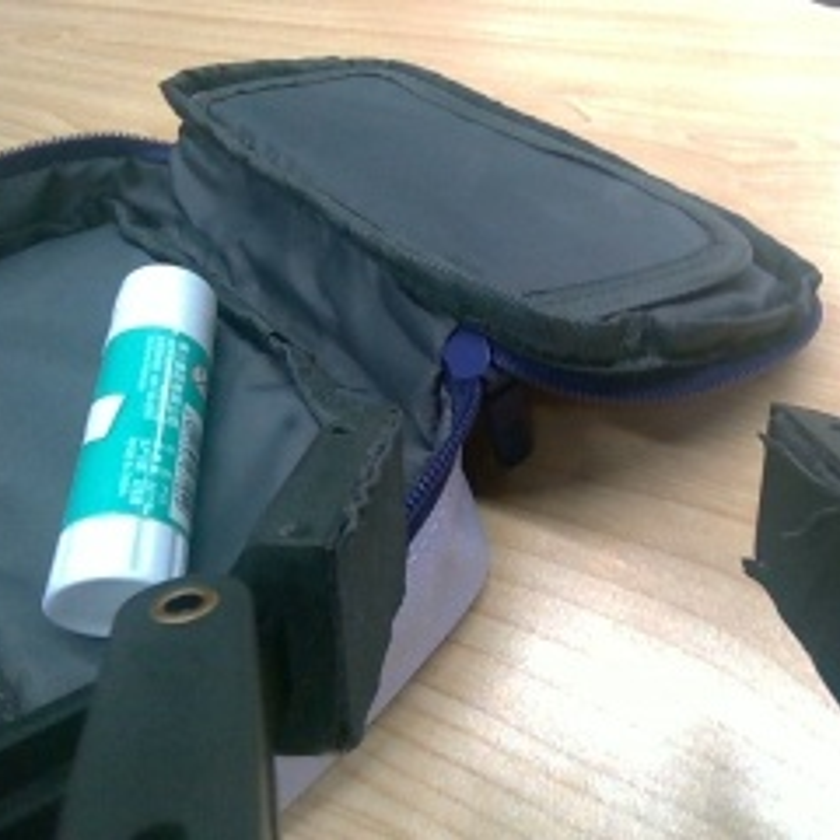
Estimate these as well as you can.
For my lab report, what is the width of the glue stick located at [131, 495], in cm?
Around 2.4 centimeters across.
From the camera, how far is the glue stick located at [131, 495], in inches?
Approximately 6.2 inches.
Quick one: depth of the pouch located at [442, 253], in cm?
17.0 centimeters.
